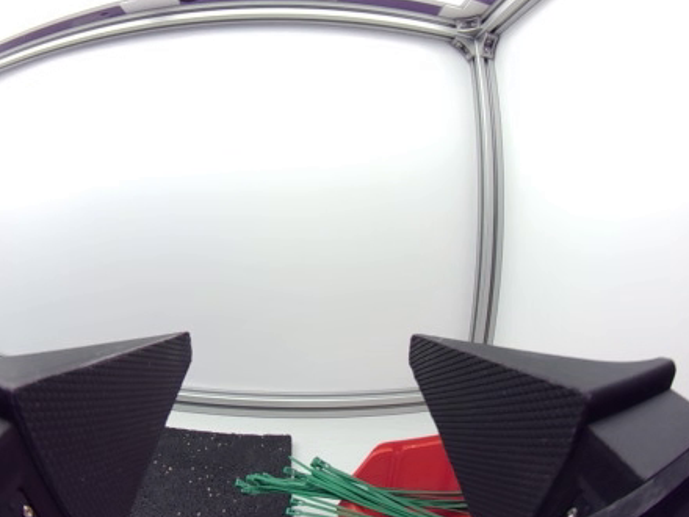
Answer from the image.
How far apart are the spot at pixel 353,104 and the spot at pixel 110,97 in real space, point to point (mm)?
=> 490
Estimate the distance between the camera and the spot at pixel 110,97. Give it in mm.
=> 547
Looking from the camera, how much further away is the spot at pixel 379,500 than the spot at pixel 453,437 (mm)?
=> 227
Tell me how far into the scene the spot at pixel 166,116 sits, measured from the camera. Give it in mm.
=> 572
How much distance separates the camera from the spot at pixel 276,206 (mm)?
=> 624
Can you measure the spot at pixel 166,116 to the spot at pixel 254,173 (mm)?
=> 209
